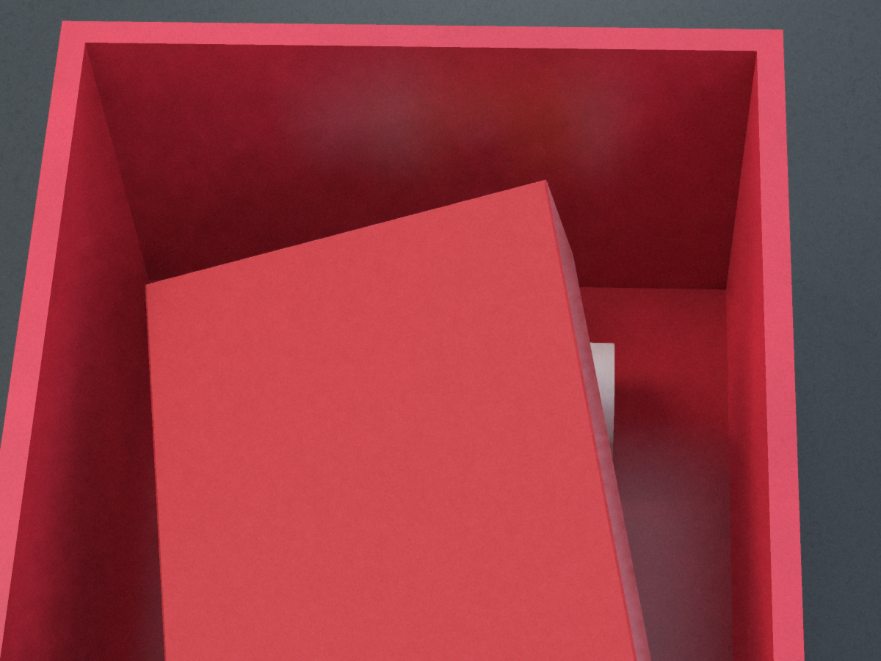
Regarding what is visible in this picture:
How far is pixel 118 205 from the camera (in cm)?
96.0

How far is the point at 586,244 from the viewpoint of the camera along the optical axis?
0.99m

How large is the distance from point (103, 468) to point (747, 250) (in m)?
0.26

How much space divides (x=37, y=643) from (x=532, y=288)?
0.671 feet

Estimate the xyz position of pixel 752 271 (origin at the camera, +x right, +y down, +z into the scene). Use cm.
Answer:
(11.1, -2.1, 87.6)

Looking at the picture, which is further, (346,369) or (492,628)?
(346,369)

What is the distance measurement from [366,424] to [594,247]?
0.21 m

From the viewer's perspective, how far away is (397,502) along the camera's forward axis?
0.79 m

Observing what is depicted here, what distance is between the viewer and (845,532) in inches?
38.10

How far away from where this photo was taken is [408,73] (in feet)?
2.94

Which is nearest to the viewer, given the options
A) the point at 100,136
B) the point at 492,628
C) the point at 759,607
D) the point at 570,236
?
the point at 492,628

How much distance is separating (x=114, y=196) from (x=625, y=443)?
0.740ft

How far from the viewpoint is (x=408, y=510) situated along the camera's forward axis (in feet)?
2.60

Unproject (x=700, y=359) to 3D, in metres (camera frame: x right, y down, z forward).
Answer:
(0.106, 0.012, 1.005)

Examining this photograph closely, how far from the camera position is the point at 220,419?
833mm

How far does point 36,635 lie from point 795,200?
1.293ft

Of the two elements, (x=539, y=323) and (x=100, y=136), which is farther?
(x=100, y=136)

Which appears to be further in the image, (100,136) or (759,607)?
(100,136)

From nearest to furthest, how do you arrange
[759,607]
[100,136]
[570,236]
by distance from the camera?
[759,607], [100,136], [570,236]

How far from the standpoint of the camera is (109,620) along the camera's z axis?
95.7 cm

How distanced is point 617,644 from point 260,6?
1.492 feet

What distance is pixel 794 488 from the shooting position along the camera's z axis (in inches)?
31.11

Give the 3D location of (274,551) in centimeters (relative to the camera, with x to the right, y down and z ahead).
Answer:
(-5.3, 7.1, 79.5)
